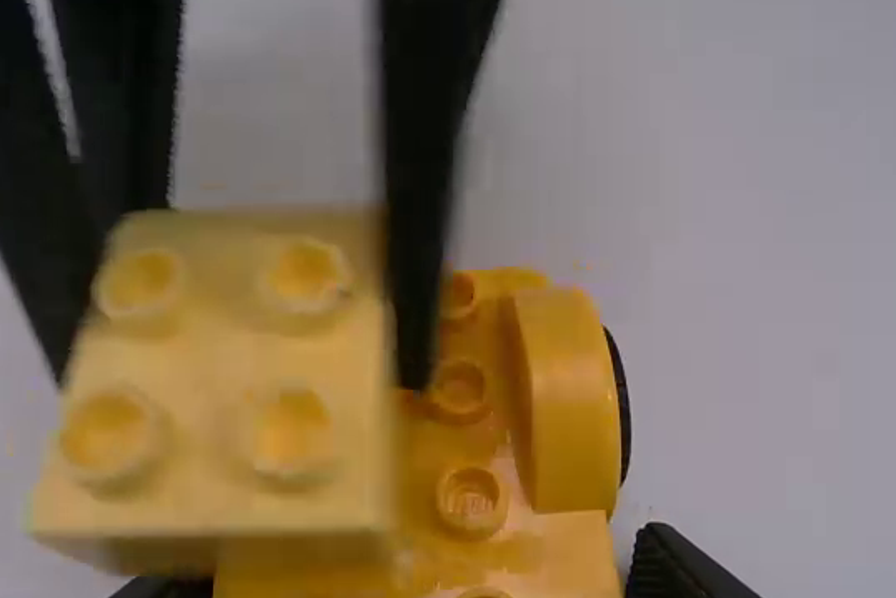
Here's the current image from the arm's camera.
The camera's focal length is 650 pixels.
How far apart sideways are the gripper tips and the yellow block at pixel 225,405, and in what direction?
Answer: left by 0.020 meters
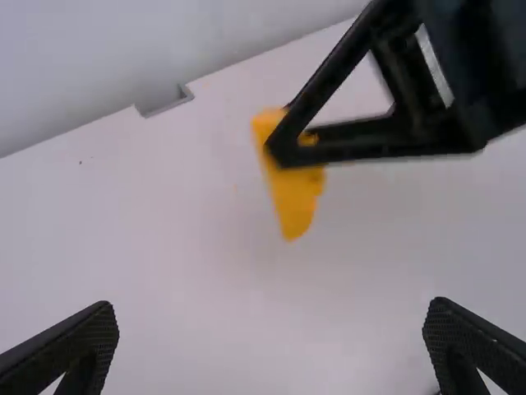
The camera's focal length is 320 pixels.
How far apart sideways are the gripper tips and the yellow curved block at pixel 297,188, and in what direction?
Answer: right by 0.012 meters
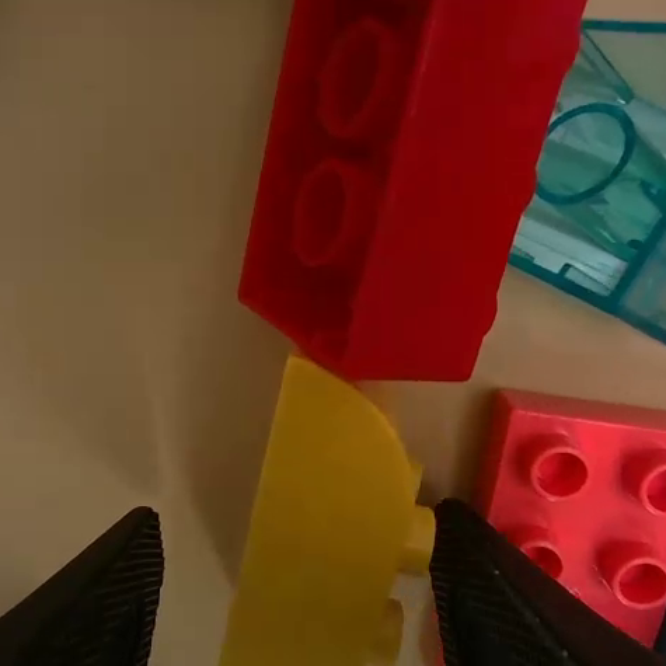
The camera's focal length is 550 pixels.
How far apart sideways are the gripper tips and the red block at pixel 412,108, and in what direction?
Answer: right by 0.011 meters
